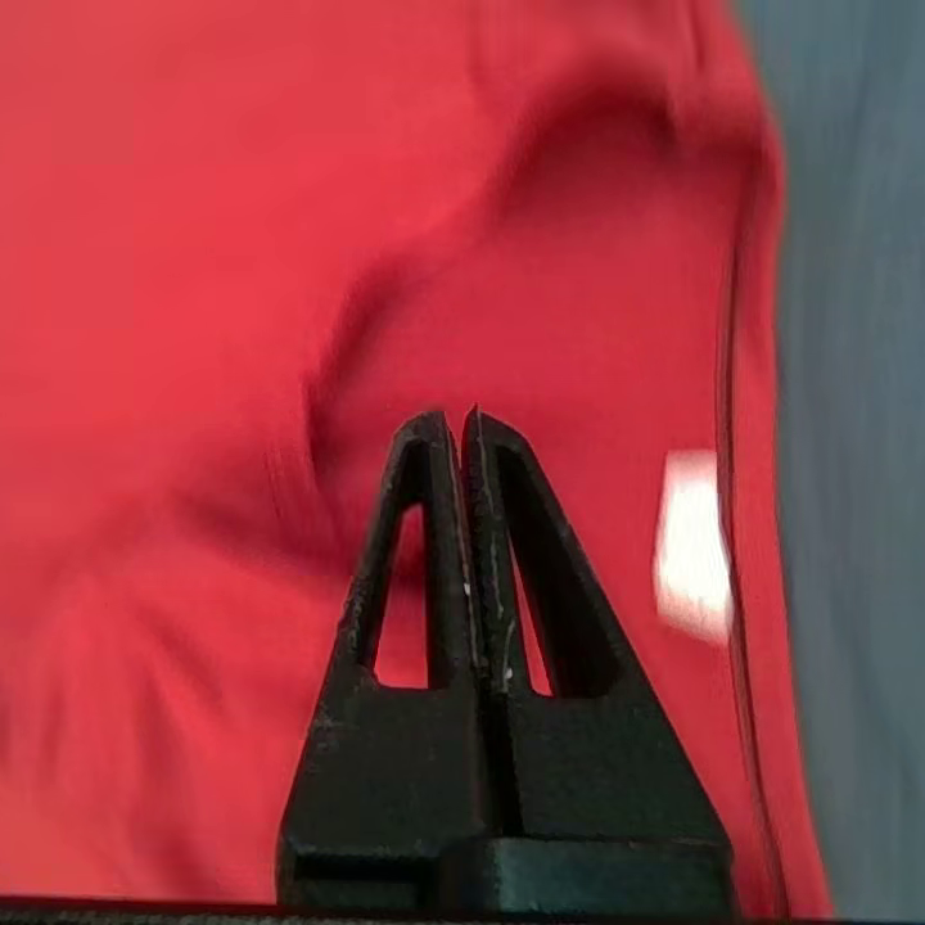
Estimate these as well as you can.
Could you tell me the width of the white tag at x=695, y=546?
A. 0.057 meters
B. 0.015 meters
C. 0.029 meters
B
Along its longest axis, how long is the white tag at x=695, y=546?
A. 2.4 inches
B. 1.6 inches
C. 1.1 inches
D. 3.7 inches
B
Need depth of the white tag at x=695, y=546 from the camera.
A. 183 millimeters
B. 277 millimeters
A
